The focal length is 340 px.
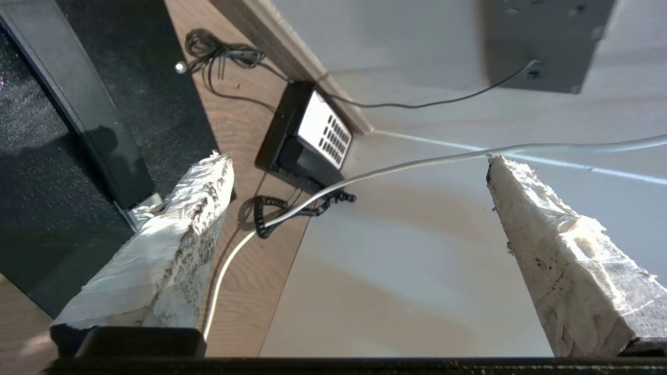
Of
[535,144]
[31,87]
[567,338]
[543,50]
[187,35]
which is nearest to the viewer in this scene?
[567,338]

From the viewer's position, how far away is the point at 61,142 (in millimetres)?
201

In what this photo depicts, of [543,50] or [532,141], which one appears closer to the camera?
[543,50]

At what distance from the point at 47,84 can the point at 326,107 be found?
44.3 centimetres

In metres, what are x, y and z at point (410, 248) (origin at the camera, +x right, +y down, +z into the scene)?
(0.138, 0.105, 0.611)

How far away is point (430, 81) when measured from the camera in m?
0.43

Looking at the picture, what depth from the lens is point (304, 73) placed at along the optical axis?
0.53m

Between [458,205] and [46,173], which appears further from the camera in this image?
[458,205]

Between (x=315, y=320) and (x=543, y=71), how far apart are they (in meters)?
0.56

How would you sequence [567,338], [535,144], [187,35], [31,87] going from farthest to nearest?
[535,144] → [187,35] → [31,87] → [567,338]

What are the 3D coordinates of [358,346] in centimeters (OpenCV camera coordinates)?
(4.2, 28.2, 60.6)

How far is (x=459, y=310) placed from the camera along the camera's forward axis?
0.55 metres

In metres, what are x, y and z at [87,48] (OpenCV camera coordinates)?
(-0.146, -0.084, 0.197)

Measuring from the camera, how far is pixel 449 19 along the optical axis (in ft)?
1.02

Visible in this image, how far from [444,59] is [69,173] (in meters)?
0.36

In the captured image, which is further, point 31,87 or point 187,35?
point 187,35

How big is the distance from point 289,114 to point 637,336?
1.702ft

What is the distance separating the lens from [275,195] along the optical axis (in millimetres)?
610

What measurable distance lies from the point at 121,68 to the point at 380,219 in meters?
0.51

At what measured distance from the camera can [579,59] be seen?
0.969 ft

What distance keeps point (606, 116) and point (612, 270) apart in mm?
400

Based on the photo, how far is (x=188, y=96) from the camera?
0.27 meters

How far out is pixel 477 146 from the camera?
0.59m
